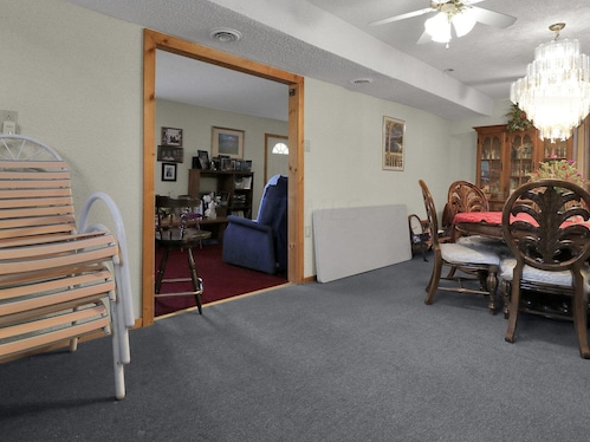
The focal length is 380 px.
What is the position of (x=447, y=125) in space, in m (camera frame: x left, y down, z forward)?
(-2.39, -1.50, 5.99)

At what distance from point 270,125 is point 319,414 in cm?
648

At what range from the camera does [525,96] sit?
3380 mm

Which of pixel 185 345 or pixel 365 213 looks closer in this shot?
pixel 185 345

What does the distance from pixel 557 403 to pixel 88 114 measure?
2879 mm

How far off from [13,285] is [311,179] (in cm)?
268

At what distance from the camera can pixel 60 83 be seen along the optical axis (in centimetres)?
216

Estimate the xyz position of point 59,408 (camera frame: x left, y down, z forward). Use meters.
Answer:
(1.00, 0.79, 1.62)

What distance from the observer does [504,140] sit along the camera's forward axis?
5342 millimetres

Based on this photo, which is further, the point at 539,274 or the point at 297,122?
the point at 297,122

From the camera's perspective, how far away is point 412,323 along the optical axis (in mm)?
2695

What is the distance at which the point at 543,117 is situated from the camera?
3.33 m

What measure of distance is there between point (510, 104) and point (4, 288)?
19.9ft

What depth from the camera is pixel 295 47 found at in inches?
112

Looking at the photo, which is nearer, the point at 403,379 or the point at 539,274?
the point at 403,379

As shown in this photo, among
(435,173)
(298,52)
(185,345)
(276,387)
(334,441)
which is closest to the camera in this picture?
(334,441)

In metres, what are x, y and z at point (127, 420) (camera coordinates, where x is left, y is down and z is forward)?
(0.68, 0.80, 1.55)

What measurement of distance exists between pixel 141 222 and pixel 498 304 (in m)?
2.73

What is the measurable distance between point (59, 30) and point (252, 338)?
7.06 feet

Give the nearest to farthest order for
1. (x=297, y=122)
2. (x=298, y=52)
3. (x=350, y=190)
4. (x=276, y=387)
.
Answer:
1. (x=276, y=387)
2. (x=298, y=52)
3. (x=297, y=122)
4. (x=350, y=190)

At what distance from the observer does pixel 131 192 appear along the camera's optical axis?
8.23 feet

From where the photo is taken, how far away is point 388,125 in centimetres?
477

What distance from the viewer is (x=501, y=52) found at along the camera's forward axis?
3.70 meters
